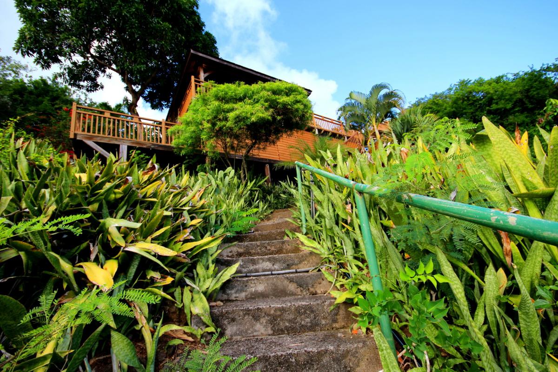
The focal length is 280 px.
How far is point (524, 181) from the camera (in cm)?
135.2
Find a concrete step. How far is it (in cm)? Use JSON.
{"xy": [280, 315], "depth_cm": 169.0}
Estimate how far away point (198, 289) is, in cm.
171.6
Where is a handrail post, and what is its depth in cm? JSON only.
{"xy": [373, 263], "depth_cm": 144.3}
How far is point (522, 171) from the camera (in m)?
1.361
